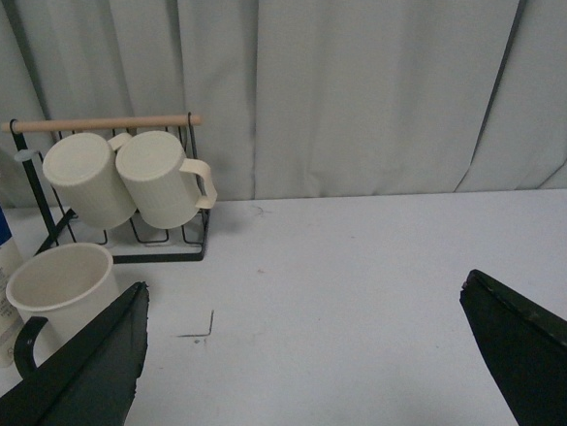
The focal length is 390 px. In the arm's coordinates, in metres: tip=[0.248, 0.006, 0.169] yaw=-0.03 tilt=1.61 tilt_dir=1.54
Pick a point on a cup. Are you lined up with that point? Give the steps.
Cup: at (59, 291)
Spot straight below the gripper: below the picture
Gap right in the picture ≈ -0.229 m
Gap up in the picture ≈ 0.238 m
Picture right, in the arm's axes = (cos(yaw), sin(yaw)) = (cos(-0.03), sin(-0.03)) = (1.000, -0.030)
Picture up, in the arm's axes = (-sin(yaw), cos(yaw)) = (0.030, 1.000)
Move = gap right × picture right + gap up × picture up = -0.229 × (1.000, -0.030) + 0.238 × (0.030, 1.000) = (-0.222, 0.245) m
New position = tip + move = (0.248, 0.006) + (-0.222, 0.245) = (0.026, 0.251) m
Length of the move = √((-0.222)² + 0.245²) = 0.331 m
Lined up (within 0.02 m)? 0.331 ≥ 0.02, so no
